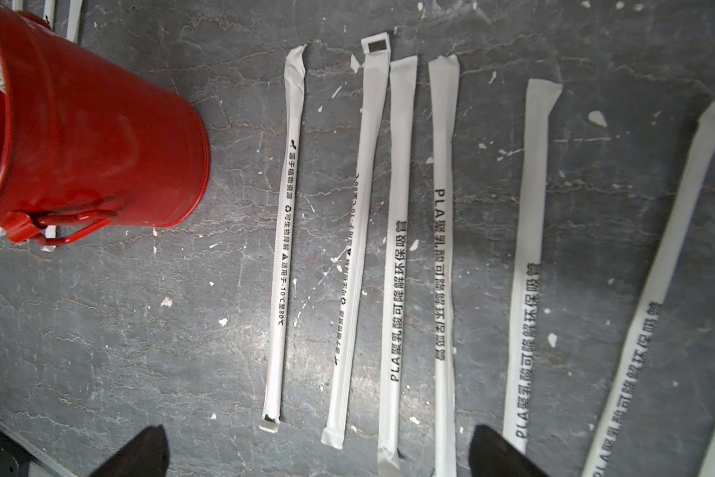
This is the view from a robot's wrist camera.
Query: I need to line up with the can at [85, 141]. How far sideways?
a. 108 mm to the left
b. 108 mm to the right
Result: a.
Query: how much further forward from the fingertips to the can at [85, 141]
a. 86 mm
b. 43 mm
c. 61 mm
d. 121 mm
Result: a.
Query: Which direction along the image's vertical axis must the gripper shift to point at the can at [85, 141]?
a. down
b. up
Result: b.
